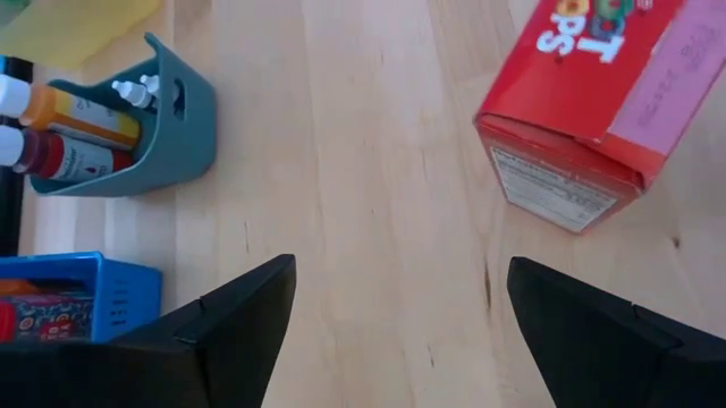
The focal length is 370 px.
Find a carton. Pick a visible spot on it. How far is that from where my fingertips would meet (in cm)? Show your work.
Where the fingertips would meet: pixel (400, 271), depth ≈ 11.0 cm
Carton: pixel (590, 103), depth ≈ 8.2 cm
Forward = object depth - fingertip depth = 8.2 - 11.0 = -2.8 cm
Right of the fingertips ≈ 4.1 cm
Down from the fingertips ≈ -4.3 cm
Total distance = √(forward² + right² + down²) = √((-2.8)² + 4.1² + (-4.3)²) = 6.6 cm
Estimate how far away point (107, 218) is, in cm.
34.3
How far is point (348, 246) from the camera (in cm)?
23.7
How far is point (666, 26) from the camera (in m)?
0.079
